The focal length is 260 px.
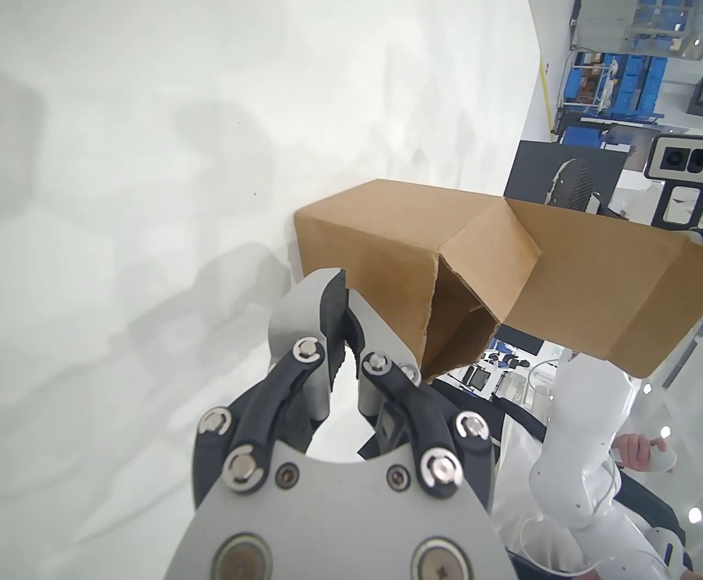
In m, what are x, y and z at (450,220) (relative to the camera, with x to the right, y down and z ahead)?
(0.048, -0.033, 0.118)

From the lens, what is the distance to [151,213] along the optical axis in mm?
91

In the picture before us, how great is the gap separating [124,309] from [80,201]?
0.040 m

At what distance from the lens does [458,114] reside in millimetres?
246

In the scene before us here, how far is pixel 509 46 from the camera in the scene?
0.924 feet

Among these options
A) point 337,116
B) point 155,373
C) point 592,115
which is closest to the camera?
point 155,373

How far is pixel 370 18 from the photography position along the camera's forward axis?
0.433 ft

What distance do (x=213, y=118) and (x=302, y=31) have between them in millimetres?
59

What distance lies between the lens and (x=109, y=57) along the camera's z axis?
0.068 m

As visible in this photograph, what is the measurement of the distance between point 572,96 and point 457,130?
751.1cm

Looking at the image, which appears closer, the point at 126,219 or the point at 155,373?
the point at 126,219

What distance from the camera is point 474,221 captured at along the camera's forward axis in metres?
0.117

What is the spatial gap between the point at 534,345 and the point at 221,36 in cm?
123.6

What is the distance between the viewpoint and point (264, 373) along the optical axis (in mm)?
167

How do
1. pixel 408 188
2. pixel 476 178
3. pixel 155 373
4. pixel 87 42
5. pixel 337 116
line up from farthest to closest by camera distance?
pixel 476 178 > pixel 408 188 > pixel 337 116 > pixel 155 373 > pixel 87 42

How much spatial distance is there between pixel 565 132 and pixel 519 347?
7.308 meters

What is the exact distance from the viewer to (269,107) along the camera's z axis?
11.1 cm

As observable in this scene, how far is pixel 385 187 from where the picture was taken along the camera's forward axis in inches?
6.45

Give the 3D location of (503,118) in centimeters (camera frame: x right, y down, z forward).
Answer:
(21.9, -24.0, 34.3)

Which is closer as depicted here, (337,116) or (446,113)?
(337,116)

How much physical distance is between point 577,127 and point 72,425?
27.282ft

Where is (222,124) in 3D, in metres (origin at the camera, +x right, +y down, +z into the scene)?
(-0.047, -0.066, 0.100)

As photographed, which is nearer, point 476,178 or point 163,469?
point 163,469
